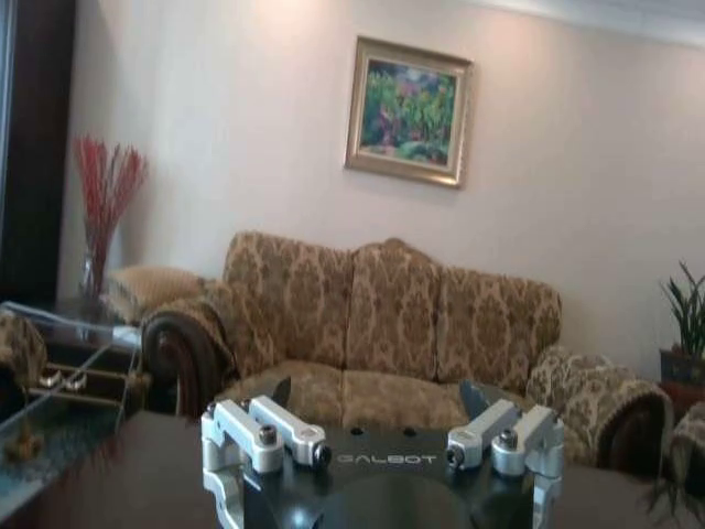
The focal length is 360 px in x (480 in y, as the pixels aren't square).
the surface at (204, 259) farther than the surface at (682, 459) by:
0.89 m
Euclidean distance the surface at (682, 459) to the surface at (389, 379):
1.21 m
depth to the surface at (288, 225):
2.33 m
